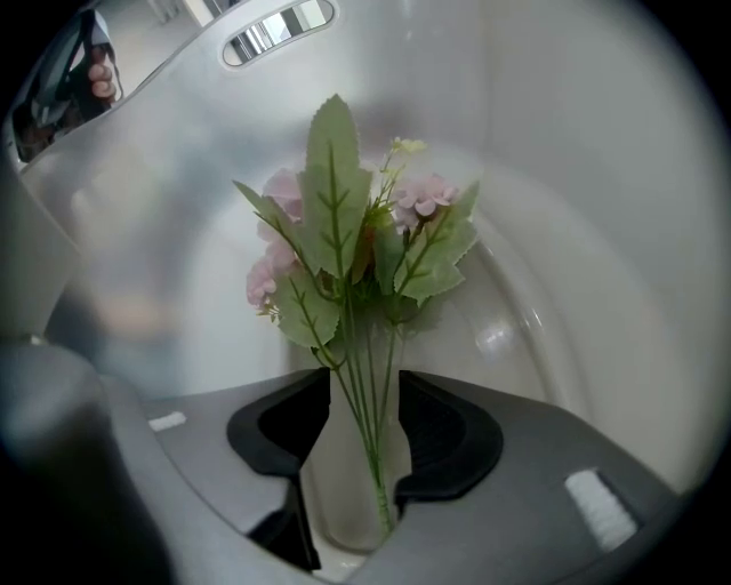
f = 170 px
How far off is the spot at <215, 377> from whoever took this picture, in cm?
17.2 centimetres

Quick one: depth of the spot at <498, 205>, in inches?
6.7 inches

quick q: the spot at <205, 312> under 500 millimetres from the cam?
yes

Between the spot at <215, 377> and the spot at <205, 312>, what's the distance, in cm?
11.1 centimetres

